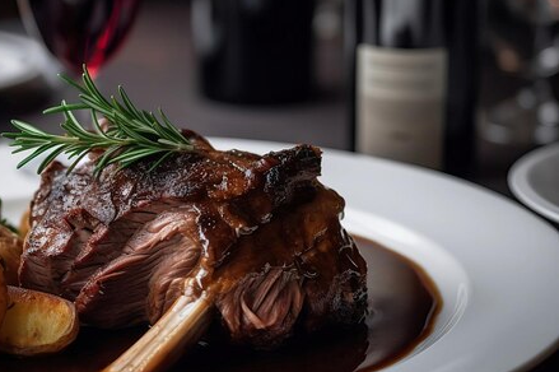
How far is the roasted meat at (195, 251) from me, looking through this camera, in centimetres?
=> 64.3cm
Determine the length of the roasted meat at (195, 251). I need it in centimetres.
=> 12.2cm
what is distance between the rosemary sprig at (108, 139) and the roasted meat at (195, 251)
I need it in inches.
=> 2.5in
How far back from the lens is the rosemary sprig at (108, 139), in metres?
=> 0.678m
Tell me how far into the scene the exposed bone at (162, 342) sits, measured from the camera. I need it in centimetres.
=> 62.5cm
